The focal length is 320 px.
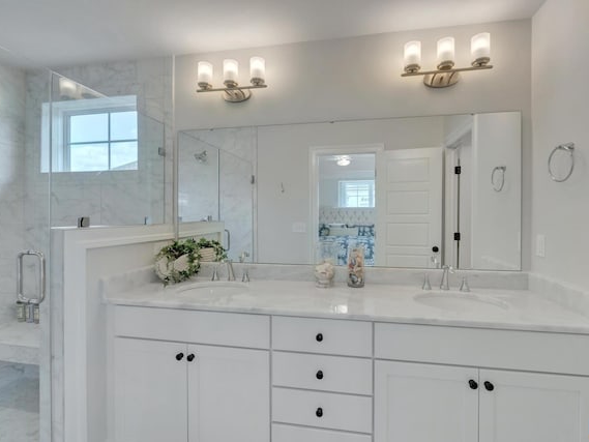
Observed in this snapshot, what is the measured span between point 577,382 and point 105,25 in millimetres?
2930

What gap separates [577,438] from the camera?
1.18m

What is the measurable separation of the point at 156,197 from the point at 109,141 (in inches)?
20.4

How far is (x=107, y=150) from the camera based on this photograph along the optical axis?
7.66 ft

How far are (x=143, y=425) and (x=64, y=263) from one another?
2.98ft

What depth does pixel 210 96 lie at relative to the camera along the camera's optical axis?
89.3 inches

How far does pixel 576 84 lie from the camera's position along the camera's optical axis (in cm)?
136

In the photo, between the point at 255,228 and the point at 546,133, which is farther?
the point at 255,228

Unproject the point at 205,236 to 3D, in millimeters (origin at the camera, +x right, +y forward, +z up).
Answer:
(-629, 2316, -111)

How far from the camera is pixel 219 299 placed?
1680 mm

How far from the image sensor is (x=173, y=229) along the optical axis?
2353 mm

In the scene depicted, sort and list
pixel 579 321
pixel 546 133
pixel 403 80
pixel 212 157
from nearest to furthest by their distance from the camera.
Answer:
pixel 579 321
pixel 546 133
pixel 403 80
pixel 212 157

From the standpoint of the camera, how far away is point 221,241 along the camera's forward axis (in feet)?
7.47

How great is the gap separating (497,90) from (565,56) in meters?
0.39

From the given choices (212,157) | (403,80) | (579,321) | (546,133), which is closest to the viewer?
(579,321)

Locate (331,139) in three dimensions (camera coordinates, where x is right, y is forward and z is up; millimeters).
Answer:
(241, 2041, 521)

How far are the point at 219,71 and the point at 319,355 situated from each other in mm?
1920

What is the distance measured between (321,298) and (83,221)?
4.37ft

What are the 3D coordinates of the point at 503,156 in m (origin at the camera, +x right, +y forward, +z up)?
(1.21, 1.81, 0.37)

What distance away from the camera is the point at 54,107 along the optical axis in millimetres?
2125

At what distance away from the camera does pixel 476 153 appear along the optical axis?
1840mm

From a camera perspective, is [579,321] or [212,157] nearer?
[579,321]

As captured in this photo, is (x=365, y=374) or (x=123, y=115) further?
(x=123, y=115)
